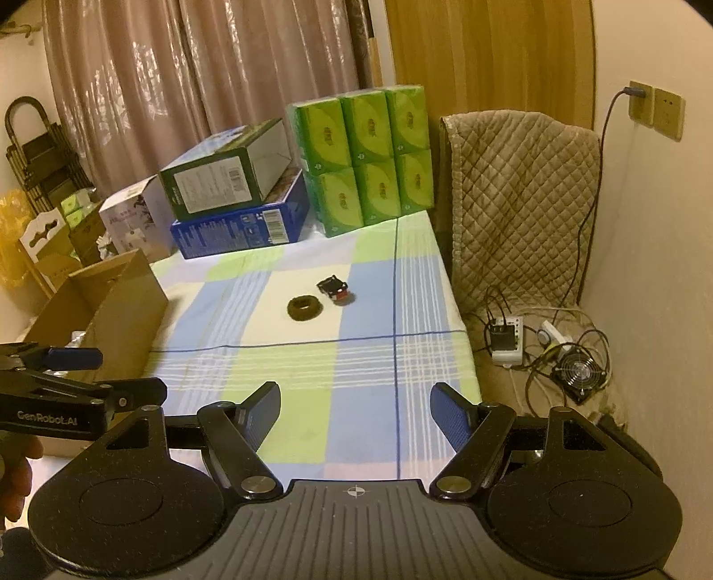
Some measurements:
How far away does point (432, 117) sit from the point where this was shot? Approx. 63.0 centimetres
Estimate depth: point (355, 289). Approx. 52.0 centimetres
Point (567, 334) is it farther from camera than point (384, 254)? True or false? True
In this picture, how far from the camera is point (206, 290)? Approx. 58.1 centimetres
